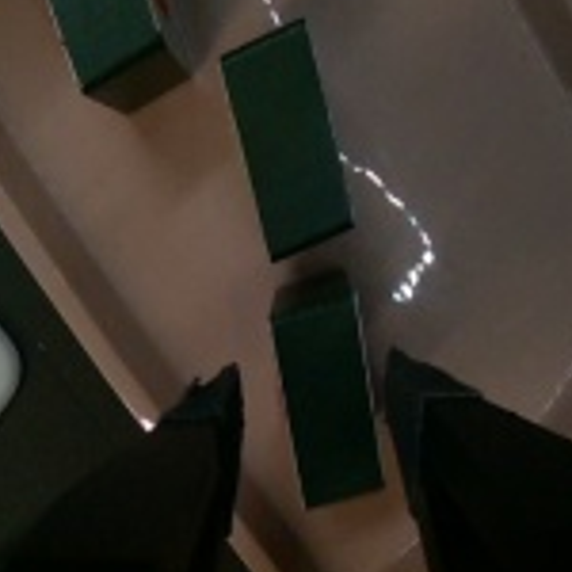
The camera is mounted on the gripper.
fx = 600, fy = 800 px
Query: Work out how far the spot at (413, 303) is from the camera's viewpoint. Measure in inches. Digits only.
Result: 6.8
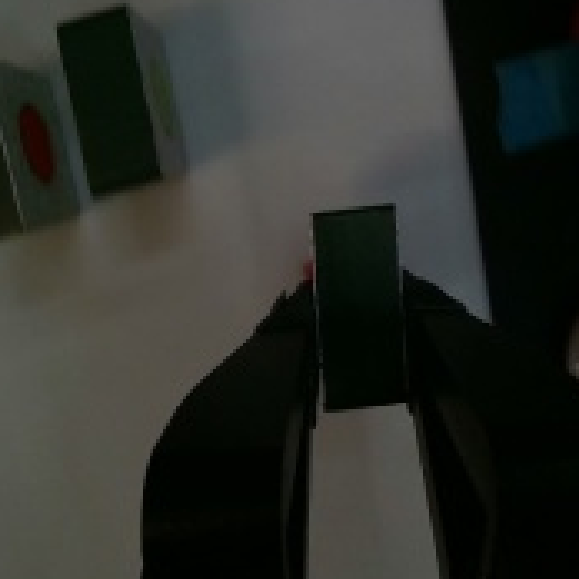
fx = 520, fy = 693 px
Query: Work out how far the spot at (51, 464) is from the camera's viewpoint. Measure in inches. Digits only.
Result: 7.7
